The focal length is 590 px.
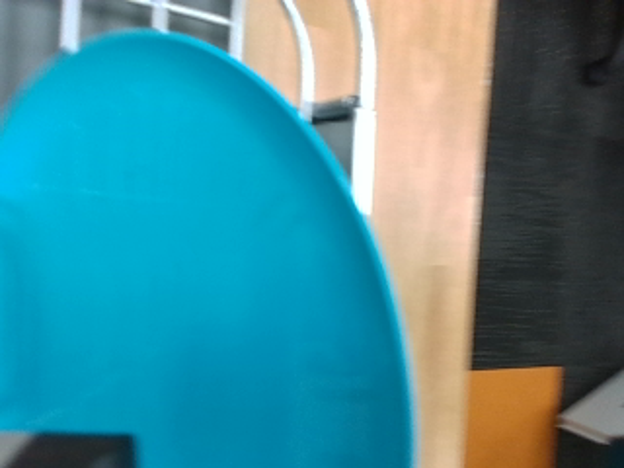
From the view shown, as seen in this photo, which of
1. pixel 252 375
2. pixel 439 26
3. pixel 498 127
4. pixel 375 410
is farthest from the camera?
pixel 498 127

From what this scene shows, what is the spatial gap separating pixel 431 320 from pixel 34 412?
236mm

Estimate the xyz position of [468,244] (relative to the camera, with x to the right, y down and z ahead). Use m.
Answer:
(0.094, 0.008, 0.383)

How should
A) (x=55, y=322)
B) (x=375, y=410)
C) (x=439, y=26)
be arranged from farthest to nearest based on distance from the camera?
(x=439, y=26) > (x=55, y=322) > (x=375, y=410)

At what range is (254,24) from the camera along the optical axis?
294 mm

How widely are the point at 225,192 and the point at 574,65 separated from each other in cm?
152.7

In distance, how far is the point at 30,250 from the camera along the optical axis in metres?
0.199

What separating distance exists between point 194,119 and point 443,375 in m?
0.276

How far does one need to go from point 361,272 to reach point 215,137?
0.175ft

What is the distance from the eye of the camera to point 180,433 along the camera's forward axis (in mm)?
167

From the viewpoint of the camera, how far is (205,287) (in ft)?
0.523

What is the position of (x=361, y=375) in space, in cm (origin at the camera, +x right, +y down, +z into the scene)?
(0.9, 3.1, 13.2)

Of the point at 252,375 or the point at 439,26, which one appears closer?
the point at 252,375

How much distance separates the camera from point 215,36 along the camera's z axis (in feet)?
0.836

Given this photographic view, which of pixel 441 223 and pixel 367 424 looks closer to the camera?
pixel 367 424

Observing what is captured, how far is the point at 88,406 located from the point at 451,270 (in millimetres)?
245

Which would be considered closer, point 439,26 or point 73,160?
point 73,160

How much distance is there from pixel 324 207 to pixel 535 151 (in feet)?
4.626

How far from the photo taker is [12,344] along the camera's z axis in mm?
203

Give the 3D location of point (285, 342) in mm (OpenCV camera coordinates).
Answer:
(-9, 27, 145)

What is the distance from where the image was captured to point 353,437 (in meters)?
0.133

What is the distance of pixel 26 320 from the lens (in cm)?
20.2

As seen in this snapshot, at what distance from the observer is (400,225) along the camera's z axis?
0.356 metres
